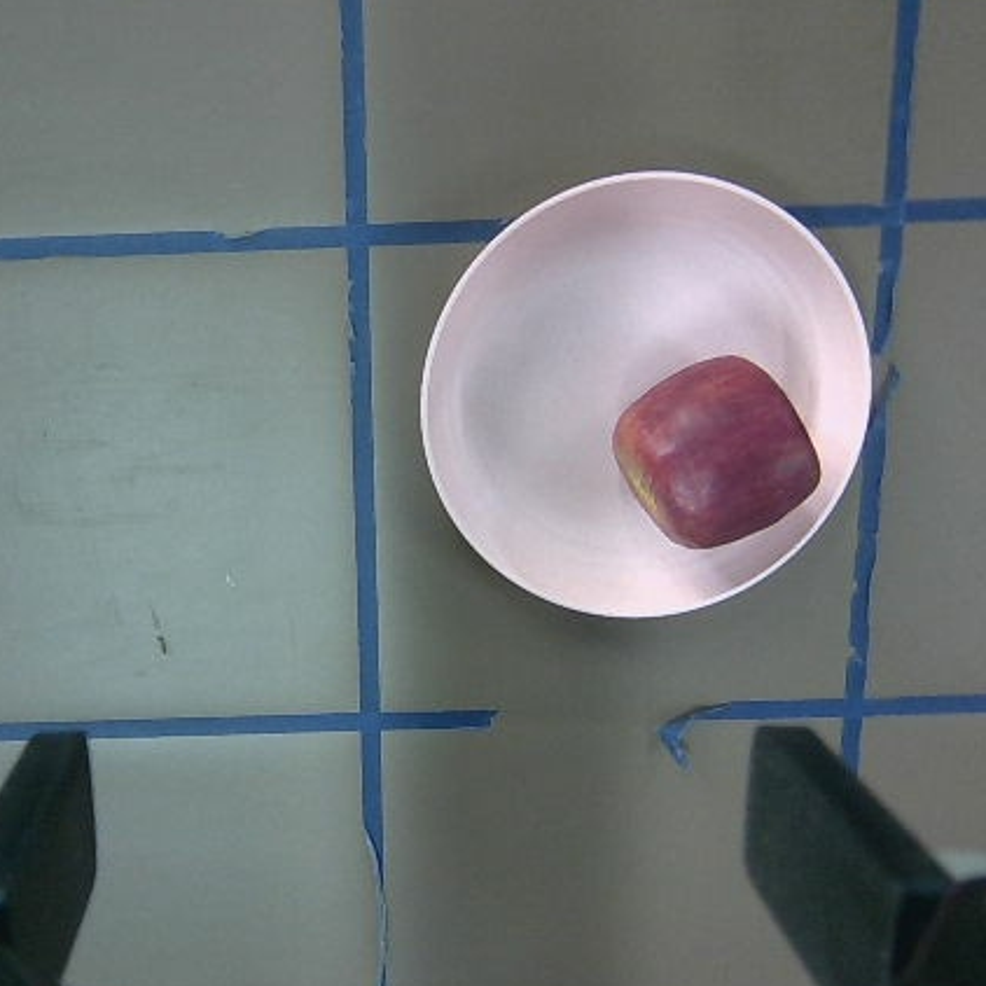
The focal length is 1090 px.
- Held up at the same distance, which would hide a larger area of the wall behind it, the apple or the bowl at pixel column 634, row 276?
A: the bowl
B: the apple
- A: the bowl
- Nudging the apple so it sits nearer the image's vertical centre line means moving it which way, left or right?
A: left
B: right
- A: left
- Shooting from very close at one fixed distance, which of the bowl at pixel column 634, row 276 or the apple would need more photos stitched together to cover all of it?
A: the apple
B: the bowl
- B: the bowl
